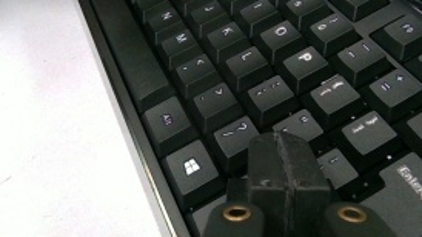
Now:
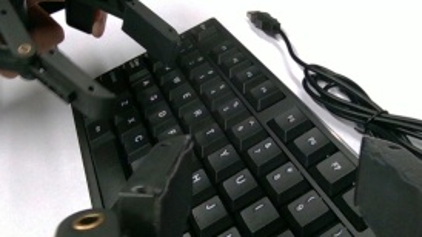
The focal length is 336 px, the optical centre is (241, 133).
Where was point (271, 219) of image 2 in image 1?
[270, 14]
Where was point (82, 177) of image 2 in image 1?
[72, 10]
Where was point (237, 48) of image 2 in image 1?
out of view
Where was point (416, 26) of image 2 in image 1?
out of view
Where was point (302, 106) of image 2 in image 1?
out of view
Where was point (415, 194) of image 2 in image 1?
on the gripper
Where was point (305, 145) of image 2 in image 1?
out of view
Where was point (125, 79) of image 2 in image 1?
out of view
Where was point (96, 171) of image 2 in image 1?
out of view
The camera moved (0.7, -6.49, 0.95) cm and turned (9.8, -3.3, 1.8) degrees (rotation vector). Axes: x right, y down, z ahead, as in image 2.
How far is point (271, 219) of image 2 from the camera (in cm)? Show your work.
Same point in image 1: (270, 14)
Lens distortion: small
Corrected for the turn = (270, 14) rotated by (-9.8, 3.3, -1.8) degrees = (285, 74)
Shift in y = 74 - 219 = -145 px
Pixels from centre = 74 - 133 = -59 px
Depth = (focal length × move down - pixels from centre × move ahead) / shift = (336 × (-6.49) - (-59) × 0.95) / (-145) = (-2180.64 - (-56.05)) / (-145) = -2124.59 / (-145) = 14.7 cm
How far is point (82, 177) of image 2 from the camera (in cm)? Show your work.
Same point in image 1: (72, 10)
Lens distortion: small
Corrected for the turn = (72, 10) rotated by (-9.8, 3.3, -1.8) degrees = (100, 79)
Shift in y = 79 - 177 = -98 px
Pixels from centre = 79 - 133 = -54 px
Depth = (focal length × move down - pixels from centre × move ahead) / shift = (336 × (-6.49) - (-54) × 0.95) / (-98) = (-2180.64 - (-51.3)) / (-98) = -2129.34 / (-98) = 21.7 cm
